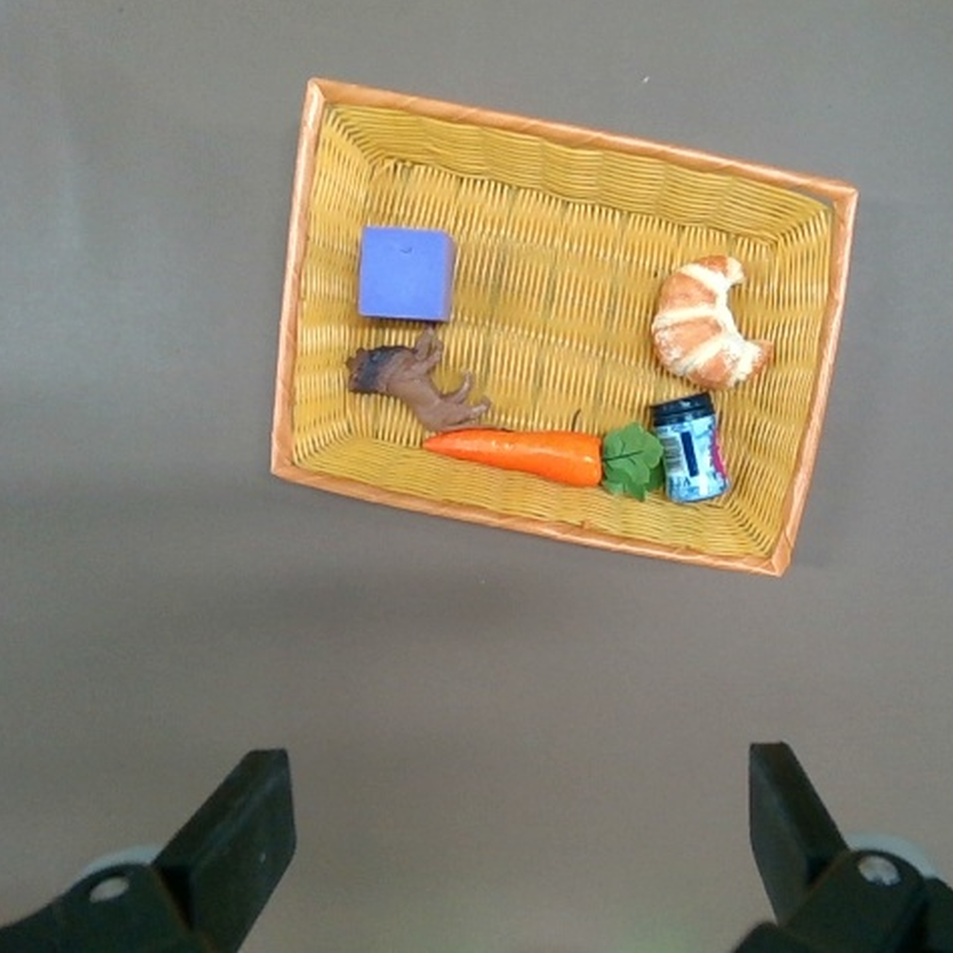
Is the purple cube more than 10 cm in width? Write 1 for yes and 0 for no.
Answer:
0
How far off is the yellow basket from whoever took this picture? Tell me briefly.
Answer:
Estimated at 60.2 cm.
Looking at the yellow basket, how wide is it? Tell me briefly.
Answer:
About 39.3 cm across.
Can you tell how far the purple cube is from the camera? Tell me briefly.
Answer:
About 55.1 cm.
